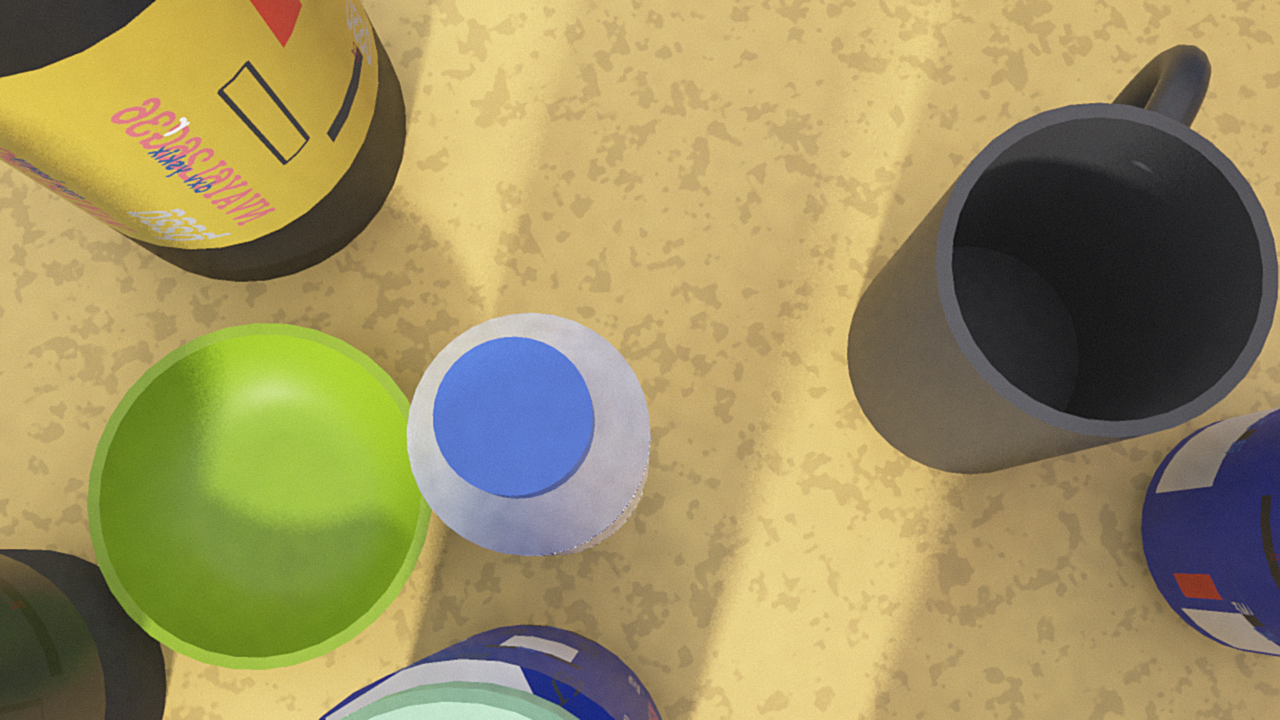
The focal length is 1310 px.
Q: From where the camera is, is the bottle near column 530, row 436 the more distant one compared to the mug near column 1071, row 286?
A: No.
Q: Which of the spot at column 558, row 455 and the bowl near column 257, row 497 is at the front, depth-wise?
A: The spot at column 558, row 455.
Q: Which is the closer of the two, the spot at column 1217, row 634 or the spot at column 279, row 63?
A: The spot at column 279, row 63.
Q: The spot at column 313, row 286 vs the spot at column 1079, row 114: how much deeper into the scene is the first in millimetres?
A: 109 millimetres.
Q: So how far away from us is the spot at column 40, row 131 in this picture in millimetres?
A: 235 millimetres.
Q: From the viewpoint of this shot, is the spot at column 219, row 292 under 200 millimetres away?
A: No.
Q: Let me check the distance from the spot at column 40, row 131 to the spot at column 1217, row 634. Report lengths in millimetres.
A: 293 millimetres.
